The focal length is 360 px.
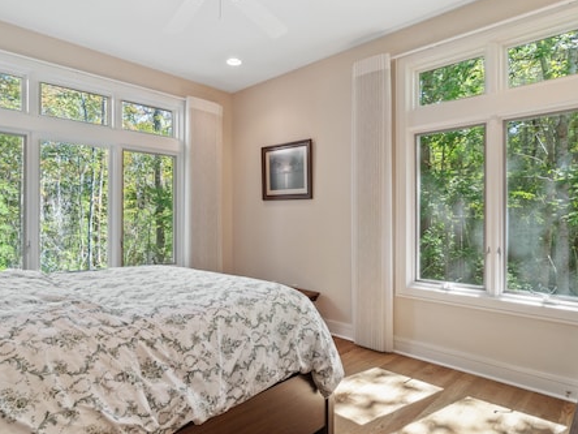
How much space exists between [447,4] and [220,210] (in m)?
3.18

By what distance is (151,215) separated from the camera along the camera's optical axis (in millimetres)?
4164

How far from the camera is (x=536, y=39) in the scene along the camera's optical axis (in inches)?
111

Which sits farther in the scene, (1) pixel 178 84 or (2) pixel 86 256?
(1) pixel 178 84

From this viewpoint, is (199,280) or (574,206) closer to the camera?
(199,280)

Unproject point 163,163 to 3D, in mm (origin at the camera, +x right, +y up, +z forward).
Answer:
(-1516, 641, 4274)

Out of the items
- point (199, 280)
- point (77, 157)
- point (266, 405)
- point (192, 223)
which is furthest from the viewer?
point (192, 223)

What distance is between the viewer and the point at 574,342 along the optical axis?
260cm

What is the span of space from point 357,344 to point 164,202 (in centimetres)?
267

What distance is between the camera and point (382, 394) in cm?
264

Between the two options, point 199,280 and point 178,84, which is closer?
point 199,280

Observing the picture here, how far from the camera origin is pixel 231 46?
141 inches

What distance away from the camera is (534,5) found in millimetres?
2744

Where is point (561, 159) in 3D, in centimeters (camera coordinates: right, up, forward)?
(196, 42, 276)

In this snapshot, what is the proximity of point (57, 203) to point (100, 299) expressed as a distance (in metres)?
2.13

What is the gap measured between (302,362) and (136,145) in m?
3.10

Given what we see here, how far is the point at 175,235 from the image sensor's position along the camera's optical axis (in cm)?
440

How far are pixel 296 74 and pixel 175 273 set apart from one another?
108 inches

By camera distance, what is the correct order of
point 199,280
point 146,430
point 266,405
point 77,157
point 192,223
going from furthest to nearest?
1. point 192,223
2. point 77,157
3. point 199,280
4. point 266,405
5. point 146,430

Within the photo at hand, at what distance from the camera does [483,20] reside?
9.72 feet

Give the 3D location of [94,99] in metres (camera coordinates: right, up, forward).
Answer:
(-2.03, 1.22, 3.66)

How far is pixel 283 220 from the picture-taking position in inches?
171

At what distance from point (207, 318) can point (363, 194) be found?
2.29 m
